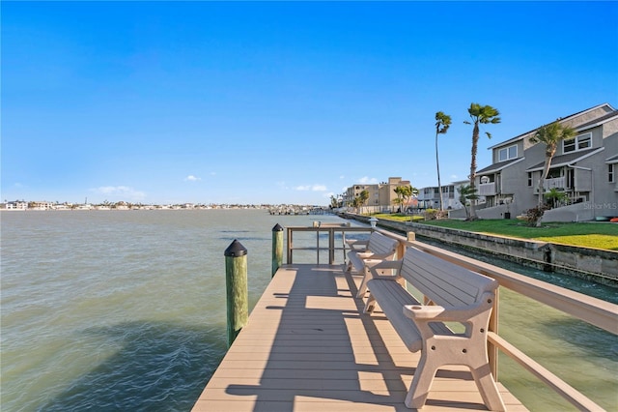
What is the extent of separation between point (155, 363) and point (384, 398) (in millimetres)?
4661

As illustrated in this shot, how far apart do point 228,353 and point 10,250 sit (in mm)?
28795

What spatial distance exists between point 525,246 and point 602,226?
6637mm

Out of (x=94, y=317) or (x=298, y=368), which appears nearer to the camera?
(x=298, y=368)

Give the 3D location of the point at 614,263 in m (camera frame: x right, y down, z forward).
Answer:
(9.32, 1.75, 9.88)

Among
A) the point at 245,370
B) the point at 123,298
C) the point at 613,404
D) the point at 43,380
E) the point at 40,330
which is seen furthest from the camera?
the point at 123,298

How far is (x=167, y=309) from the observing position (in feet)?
29.0

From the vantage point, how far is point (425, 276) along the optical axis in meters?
3.72

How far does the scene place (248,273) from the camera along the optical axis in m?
13.2

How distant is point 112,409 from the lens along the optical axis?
14.7 ft

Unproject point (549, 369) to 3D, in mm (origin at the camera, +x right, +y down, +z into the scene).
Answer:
(3840, 2609, 5160)

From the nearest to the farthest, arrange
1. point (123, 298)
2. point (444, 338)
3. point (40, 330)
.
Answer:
point (444, 338)
point (40, 330)
point (123, 298)

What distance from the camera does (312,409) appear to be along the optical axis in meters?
2.59

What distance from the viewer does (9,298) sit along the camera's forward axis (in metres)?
10.6

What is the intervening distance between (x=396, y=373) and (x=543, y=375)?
1286mm

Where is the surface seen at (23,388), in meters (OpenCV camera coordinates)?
(-4.58, 2.92, 5.20)

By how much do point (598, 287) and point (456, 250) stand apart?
9191 mm

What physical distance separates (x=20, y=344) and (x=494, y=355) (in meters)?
8.94

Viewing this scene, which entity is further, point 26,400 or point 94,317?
point 94,317

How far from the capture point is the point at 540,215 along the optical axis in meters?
18.6

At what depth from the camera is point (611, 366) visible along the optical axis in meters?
5.26

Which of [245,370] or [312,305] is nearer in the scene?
[245,370]

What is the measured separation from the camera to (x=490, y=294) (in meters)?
2.46
